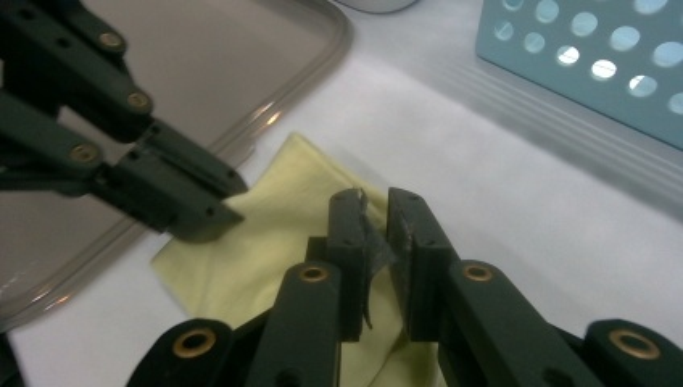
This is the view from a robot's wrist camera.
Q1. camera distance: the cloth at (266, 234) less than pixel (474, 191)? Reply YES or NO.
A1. YES

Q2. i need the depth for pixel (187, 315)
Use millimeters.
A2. 139 mm

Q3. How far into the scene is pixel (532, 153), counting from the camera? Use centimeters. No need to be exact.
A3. 15 cm

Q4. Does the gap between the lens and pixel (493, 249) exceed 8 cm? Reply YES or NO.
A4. YES

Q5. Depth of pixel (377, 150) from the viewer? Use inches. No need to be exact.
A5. 7 in

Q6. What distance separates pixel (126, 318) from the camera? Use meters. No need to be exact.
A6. 0.14 m

